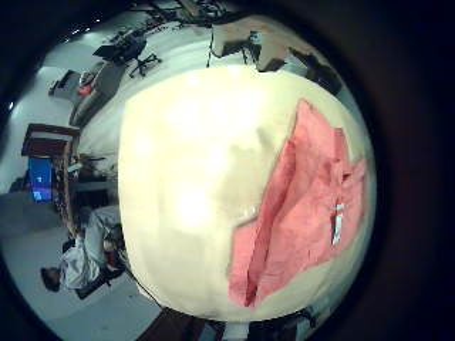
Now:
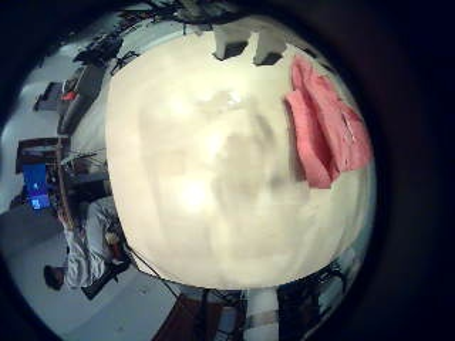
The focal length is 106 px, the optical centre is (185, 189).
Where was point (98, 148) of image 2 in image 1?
[108, 150]
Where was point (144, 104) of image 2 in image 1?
[164, 169]
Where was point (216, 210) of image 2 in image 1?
[215, 280]
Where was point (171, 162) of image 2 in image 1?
[185, 241]
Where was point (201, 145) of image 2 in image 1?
[214, 238]
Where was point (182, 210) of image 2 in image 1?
[188, 274]
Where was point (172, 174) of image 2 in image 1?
[185, 250]
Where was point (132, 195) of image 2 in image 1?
[144, 248]
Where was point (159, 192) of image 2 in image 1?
[171, 257]
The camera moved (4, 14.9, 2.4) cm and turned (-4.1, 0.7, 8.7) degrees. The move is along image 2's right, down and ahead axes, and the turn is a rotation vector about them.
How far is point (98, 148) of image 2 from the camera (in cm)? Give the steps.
In image 1: (108, 150)
Lens distortion: too large to triangulate
Depth by eye ≈ 142.9 cm
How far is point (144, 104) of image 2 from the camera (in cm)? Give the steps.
In image 1: (164, 169)
Lens distortion: too large to triangulate
Depth by eye ≈ 19.5 cm
